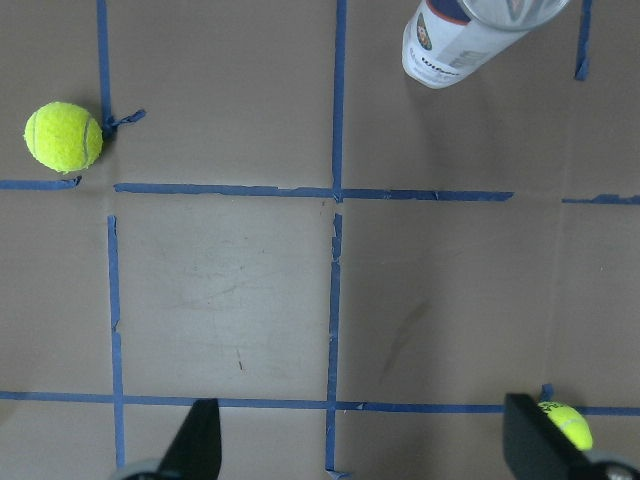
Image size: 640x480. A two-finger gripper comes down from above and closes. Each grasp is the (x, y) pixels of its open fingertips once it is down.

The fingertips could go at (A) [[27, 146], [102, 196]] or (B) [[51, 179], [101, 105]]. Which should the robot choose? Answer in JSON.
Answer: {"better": "B", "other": "slips"}

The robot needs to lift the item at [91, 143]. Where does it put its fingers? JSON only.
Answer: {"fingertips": [[67, 182], [70, 92]]}

